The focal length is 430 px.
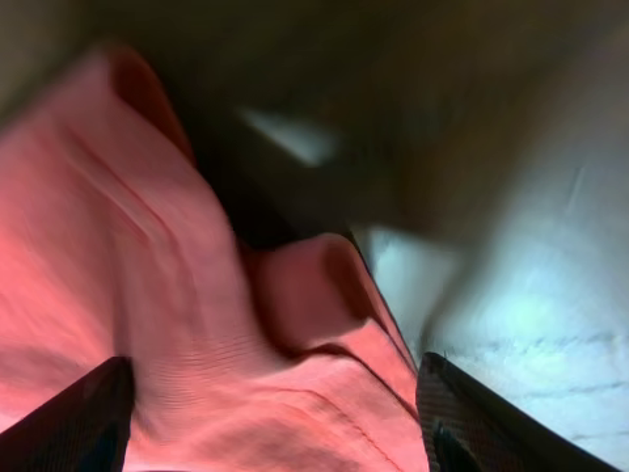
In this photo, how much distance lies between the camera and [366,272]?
88 mm

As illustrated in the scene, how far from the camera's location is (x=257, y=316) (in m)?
0.087

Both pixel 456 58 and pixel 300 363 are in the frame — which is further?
pixel 300 363

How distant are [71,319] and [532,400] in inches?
4.48

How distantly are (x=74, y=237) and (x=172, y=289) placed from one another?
25 mm

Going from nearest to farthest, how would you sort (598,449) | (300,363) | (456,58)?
1. (456,58)
2. (300,363)
3. (598,449)

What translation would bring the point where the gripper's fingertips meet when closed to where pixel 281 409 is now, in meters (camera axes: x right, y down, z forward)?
(0.002, 0.009, 0.011)

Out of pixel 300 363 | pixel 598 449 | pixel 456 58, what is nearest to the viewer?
pixel 456 58

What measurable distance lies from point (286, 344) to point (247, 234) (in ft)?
0.080

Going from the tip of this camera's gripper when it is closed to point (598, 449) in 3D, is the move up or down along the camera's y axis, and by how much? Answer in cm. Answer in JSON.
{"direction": "down", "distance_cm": 1.9}

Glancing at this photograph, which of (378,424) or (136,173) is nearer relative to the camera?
(136,173)

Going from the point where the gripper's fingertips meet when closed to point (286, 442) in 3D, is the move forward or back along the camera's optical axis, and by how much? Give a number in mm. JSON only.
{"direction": "forward", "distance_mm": 20}

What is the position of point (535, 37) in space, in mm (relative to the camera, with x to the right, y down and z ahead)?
(31, -28, 63)

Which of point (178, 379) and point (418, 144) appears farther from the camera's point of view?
point (178, 379)

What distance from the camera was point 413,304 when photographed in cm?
9.4

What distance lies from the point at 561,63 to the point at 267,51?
0.043m

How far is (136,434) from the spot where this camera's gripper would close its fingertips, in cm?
4.3

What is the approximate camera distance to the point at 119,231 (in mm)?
83

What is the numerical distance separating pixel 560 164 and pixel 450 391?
44 millimetres

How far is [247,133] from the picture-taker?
76mm

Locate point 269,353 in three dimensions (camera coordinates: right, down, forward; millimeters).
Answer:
(-10, 25, 90)

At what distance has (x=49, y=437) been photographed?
0.191 feet

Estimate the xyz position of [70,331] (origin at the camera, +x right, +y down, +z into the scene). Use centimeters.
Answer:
(-6.2, 2.4, 10.2)

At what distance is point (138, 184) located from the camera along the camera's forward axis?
7.7cm

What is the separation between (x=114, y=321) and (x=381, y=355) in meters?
0.062

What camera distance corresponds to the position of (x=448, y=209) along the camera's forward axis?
3.16 inches

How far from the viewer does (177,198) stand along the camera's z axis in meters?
0.078
